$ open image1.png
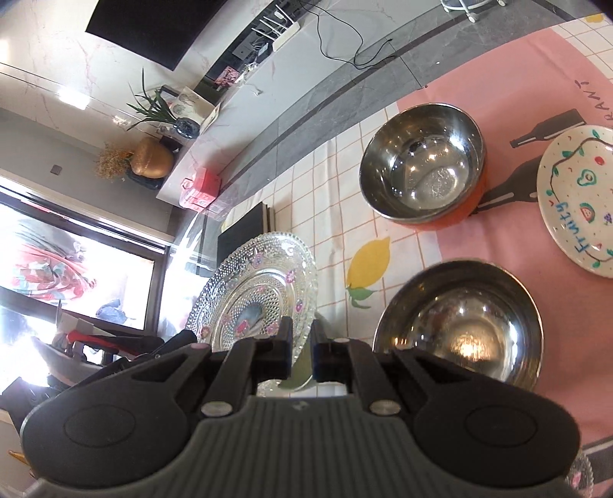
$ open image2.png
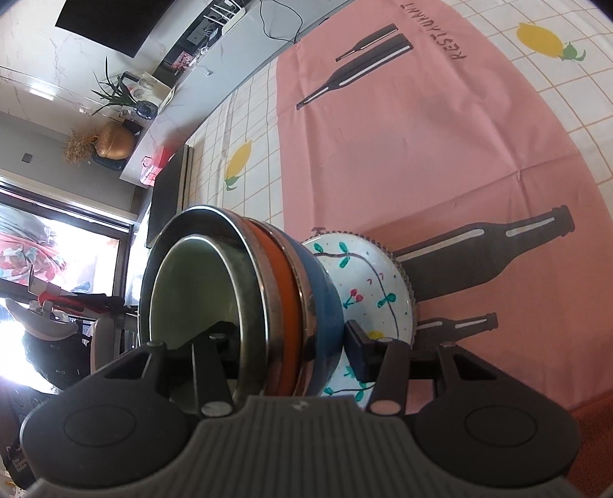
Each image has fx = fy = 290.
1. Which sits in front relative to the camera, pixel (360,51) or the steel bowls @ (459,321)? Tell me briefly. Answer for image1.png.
I'd say the steel bowls @ (459,321).
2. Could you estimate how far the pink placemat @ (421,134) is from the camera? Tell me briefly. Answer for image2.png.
The depth is 0.8 feet.
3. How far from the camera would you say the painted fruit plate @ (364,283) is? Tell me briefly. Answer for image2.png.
It's about 0.7 feet away.
